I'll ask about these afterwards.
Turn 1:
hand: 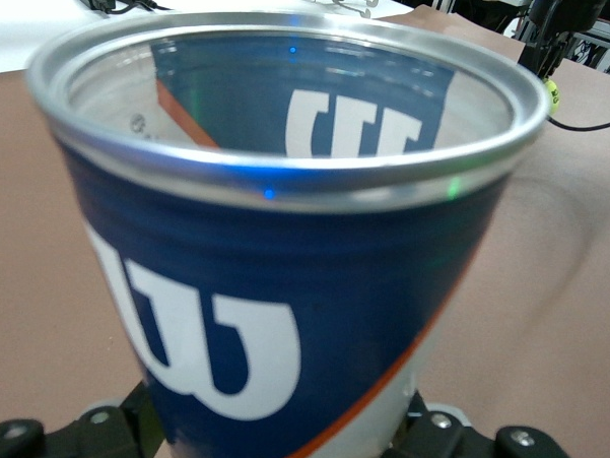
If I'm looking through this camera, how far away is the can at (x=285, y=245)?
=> roughly 6.7 cm
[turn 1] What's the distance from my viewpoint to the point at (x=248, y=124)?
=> roughly 13.7 cm
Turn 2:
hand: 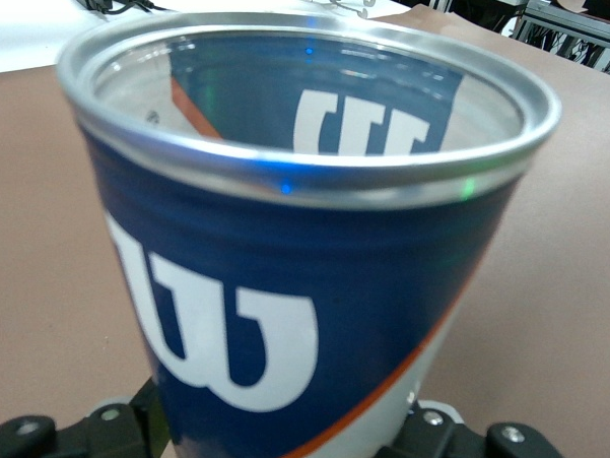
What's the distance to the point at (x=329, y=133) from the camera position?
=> roughly 14.7 cm
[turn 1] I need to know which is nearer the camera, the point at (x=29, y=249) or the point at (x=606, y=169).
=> the point at (x=29, y=249)
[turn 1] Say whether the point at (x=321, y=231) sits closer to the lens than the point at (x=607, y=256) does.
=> yes
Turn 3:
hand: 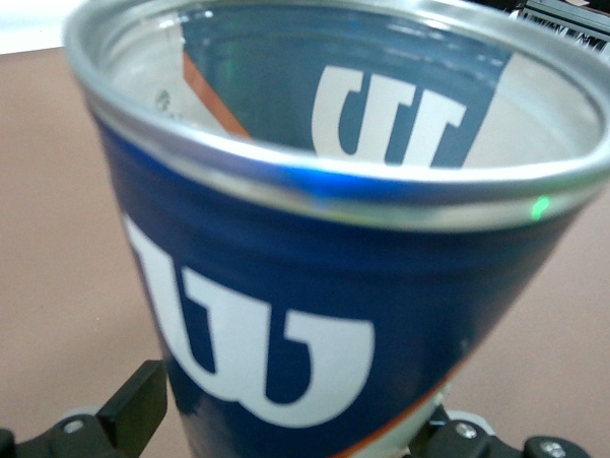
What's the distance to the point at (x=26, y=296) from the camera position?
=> roughly 24.9 cm
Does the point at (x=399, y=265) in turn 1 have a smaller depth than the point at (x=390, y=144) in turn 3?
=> yes
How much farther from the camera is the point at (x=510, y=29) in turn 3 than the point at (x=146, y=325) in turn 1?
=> 3.9 cm
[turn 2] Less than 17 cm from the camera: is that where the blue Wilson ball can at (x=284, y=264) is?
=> yes
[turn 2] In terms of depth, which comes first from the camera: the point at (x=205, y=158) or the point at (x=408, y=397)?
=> the point at (x=205, y=158)
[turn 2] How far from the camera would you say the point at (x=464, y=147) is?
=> roughly 12.0 cm
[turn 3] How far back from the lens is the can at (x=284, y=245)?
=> roughly 7.3 cm
